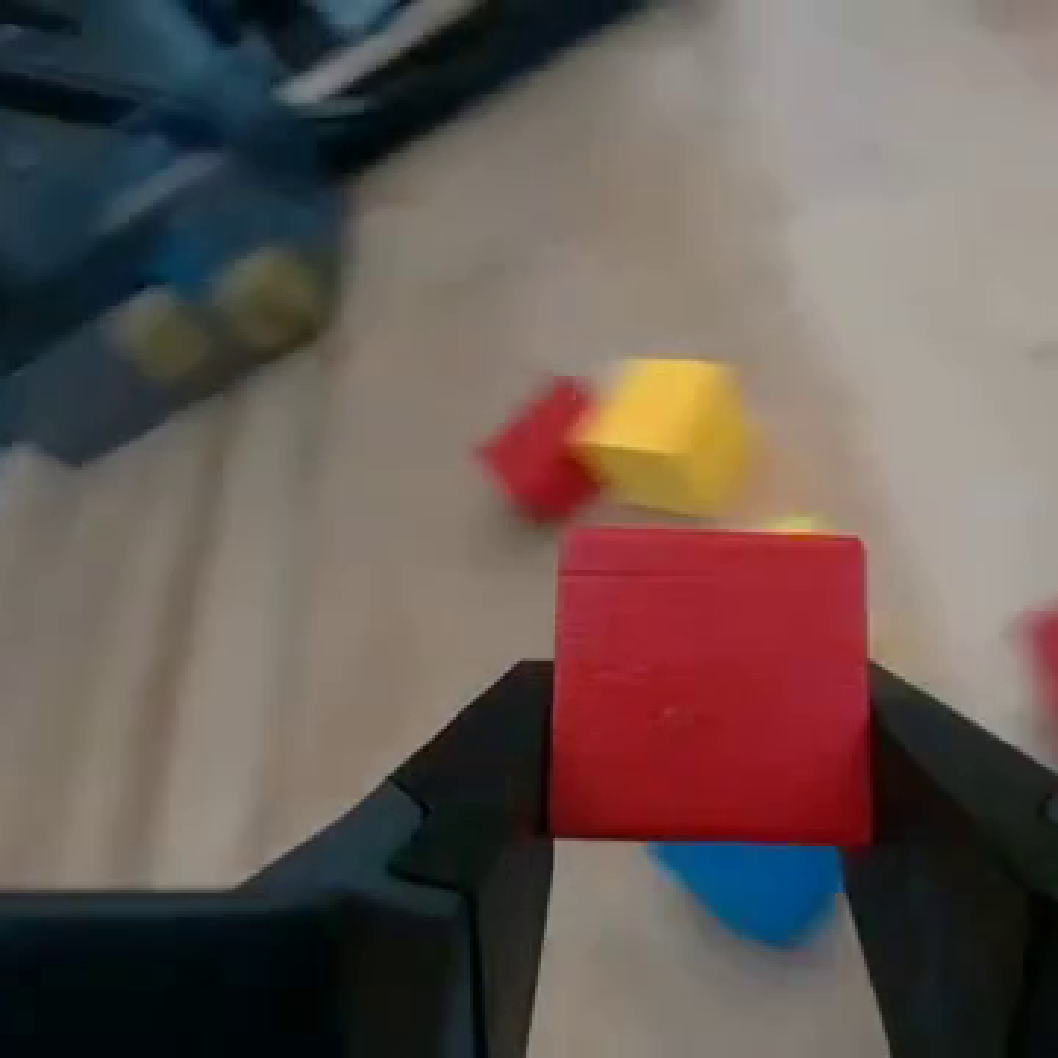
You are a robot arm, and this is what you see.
[request] To swap the small red cube at pixel (530, 459) and the red block at pixel (706, 750), which way should someone at the camera slide the red block at pixel (706, 750), right or left?
[reply] left
[request] To get the red block at pixel (706, 750) sharp after focusing on the small red cube at pixel (530, 459), would the focus have to move farther out?
[reply] no
[request] If a background remover erased everything farther away than the nearer of the blue block at pixel (765, 886) and the red block at pixel (706, 750), would the blue block at pixel (765, 886) survive?
[reply] no
[request] After img = np.fliplr(img), which side of the blue block at pixel (765, 886) is the small red cube at pixel (530, 459) on, right or left?
[reply] right
[request] Would a gripper nudging the blue block at pixel (765, 886) straight to the image's closest side edge push it left or right?
[reply] right
